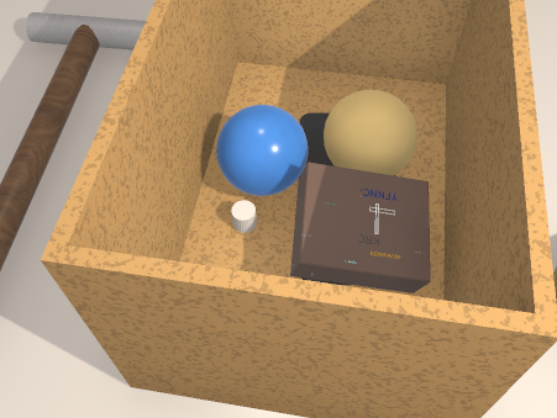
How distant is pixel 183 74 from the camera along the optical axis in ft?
1.229

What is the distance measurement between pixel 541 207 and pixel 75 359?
0.972 feet

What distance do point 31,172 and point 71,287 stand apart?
22.1 cm

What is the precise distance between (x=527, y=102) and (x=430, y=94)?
9.19 inches

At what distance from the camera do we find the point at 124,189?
0.989 feet

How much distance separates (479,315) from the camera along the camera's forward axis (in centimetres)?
22.8

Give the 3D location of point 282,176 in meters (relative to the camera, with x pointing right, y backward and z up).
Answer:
(0.003, -0.419, 0.022)

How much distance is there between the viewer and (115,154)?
11.16 inches

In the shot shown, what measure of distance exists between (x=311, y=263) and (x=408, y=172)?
0.459 feet

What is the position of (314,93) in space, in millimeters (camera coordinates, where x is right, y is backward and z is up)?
(31, -515, 100)

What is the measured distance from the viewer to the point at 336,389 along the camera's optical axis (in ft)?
1.045

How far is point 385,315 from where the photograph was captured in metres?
0.232

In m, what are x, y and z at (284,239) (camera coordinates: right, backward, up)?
(0.004, -0.438, -0.022)

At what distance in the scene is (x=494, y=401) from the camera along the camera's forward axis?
0.293 m

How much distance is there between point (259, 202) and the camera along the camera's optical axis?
0.456 metres

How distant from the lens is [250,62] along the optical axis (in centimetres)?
53.5

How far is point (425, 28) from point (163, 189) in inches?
9.86
